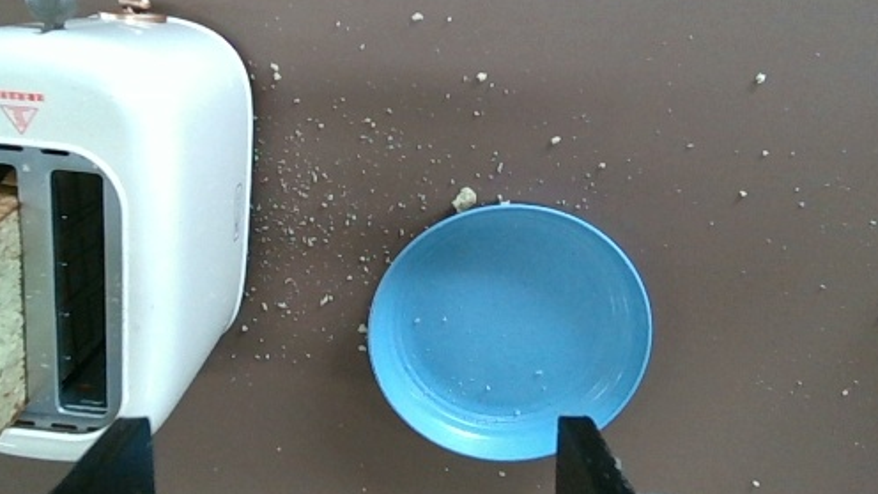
(1) Swiping the toaster toward the gripper: right or left, from the camera's view?
A) right B) left
Solution: A
(2) Which side edge of the image is the toaster close to, left or right?
A) right B) left
Solution: B
